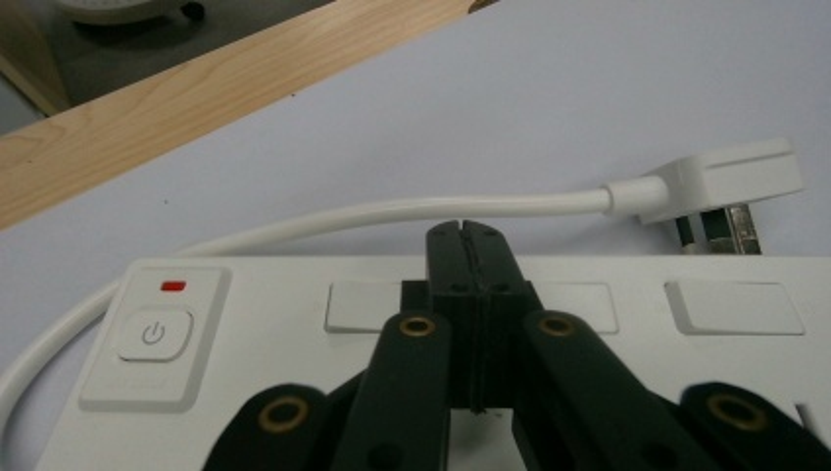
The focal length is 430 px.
Operator: Suppose the power button seen at (157, 328) gets nudged to the right in the picture; would it end up more centred?
Robot: yes
Operator: Should the operator aim the camera further right or left to frame the white power strip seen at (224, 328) in the middle?
Robot: left
